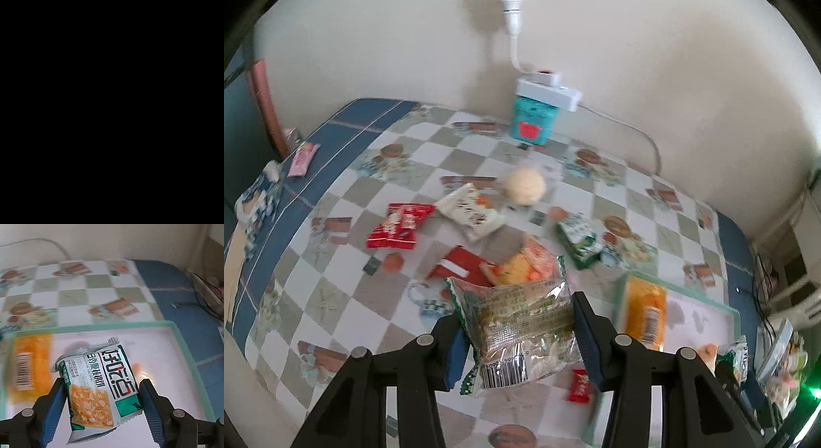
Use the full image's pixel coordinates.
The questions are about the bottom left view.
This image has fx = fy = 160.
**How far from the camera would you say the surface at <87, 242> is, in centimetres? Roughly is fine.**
43cm

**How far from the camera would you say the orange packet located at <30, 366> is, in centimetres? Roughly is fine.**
19cm

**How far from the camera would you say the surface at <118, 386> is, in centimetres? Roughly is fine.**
11cm

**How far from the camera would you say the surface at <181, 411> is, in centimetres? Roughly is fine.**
7cm

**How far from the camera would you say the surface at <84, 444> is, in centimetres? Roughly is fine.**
18cm

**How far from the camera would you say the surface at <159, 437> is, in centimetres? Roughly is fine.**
7cm

